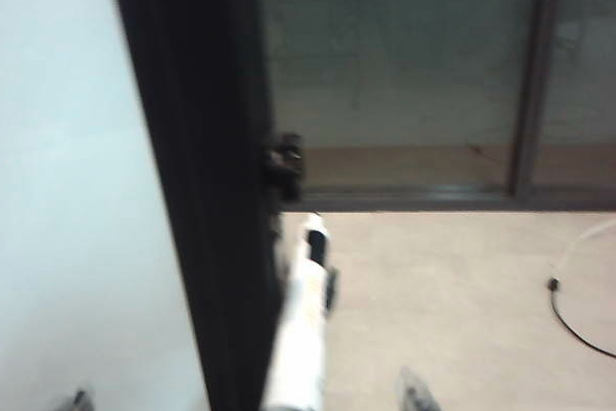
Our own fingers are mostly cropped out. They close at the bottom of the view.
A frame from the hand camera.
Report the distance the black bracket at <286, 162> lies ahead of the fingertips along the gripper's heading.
6.7 cm
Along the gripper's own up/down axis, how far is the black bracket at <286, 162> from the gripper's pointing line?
up 2.1 cm
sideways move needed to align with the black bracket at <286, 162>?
right 0.6 cm
